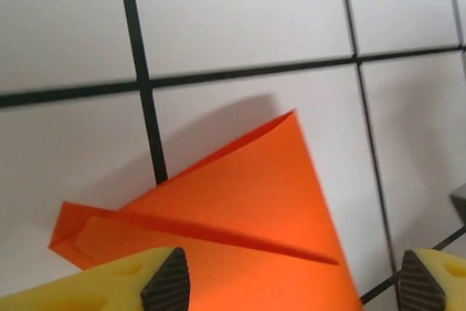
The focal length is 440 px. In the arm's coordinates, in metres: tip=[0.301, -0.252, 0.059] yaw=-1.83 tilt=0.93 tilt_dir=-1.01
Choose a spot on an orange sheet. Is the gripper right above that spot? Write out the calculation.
Orange sheet: pixel (274, 300)
Where the gripper would land: (186, 245)
Error right in the picture ~ 0.034 m
Error up in the picture ~ -0.021 m
Picture right, in the arm's axes = (cos(yaw), sin(yaw)) = (cos(-1.83), sin(-1.83)) = (-0.256, -0.967)
Picture up, in the arm's axes = (-sin(yaw), cos(yaw)) = (0.967, -0.256)
Move = error right * picture right + error up * picture up = 0.034 * (-0.256, -0.967) + (-0.021) * (0.967, -0.256) = (-0.029, -0.028) m
Goal = tip + move = (0.301, -0.252) + (-0.029, -0.028) = (0.272, -0.280) m
Length of the move = sqrt((-0.029)**2 + (-0.028)**2) = 0.040 m
Lined up (within 0.02 m)? 0.040 >= 0.02, so no
